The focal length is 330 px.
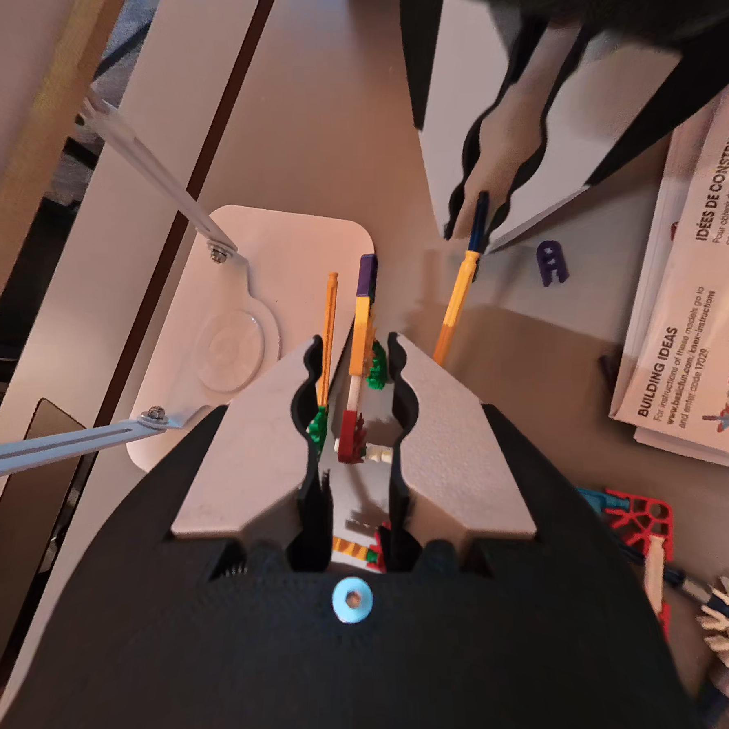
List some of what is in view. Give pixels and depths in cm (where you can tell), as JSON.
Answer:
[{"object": "white rod", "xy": [356, 387], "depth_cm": 14.9}, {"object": "blue rod", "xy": [479, 222]}]

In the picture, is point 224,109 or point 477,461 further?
point 224,109

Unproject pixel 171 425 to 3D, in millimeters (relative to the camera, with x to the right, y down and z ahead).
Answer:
(-144, 45, 239)

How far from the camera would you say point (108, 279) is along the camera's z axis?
321 millimetres

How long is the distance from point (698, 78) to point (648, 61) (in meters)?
0.013

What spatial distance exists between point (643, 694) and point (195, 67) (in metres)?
0.485

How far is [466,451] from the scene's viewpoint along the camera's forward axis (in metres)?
0.079

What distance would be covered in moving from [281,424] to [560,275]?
0.550 ft

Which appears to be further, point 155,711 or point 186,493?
point 186,493

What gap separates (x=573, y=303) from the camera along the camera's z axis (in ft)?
0.580

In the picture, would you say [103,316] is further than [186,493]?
Yes

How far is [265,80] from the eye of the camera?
0.945 ft

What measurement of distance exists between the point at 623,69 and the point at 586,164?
28 mm

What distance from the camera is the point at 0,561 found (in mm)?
304

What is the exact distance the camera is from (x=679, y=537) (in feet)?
0.477

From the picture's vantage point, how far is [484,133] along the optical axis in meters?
0.211

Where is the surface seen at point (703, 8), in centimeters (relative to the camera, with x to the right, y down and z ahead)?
(7.8, -8.2, 8.0)

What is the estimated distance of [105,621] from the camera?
0.048 m
